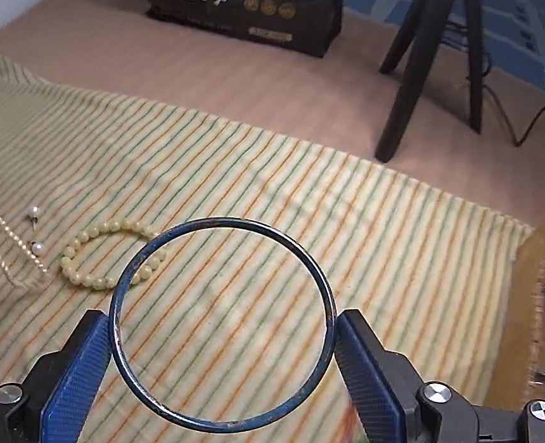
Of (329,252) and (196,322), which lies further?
(329,252)

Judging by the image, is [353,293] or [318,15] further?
[318,15]

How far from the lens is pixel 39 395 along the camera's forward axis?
0.225ft

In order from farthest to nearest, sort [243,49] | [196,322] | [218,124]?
[243,49], [218,124], [196,322]

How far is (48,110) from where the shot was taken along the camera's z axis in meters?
0.299

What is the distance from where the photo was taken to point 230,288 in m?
0.216

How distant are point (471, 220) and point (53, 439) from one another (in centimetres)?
27.3

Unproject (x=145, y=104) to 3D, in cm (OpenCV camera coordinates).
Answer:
(-10.5, -9.8, 30.5)

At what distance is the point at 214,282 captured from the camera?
217mm

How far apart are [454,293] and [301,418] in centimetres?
12.0

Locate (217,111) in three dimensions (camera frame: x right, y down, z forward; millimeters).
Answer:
(-45, -91, 311)

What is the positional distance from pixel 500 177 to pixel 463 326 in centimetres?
15.2

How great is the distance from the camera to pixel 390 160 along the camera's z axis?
29.6 centimetres

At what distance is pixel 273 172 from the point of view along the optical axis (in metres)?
0.268

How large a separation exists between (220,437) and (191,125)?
22.5cm

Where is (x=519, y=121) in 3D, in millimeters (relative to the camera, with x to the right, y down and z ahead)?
(262, -100, 339)

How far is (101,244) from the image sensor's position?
0.745 ft

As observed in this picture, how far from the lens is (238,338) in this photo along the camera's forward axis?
0.652 ft

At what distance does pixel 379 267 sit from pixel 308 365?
0.074 meters

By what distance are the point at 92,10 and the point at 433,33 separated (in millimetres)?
433

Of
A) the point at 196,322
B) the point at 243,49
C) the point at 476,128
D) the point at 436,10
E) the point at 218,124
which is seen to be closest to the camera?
the point at 196,322

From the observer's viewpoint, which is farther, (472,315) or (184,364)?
(472,315)

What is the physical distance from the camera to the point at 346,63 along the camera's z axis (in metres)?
0.375
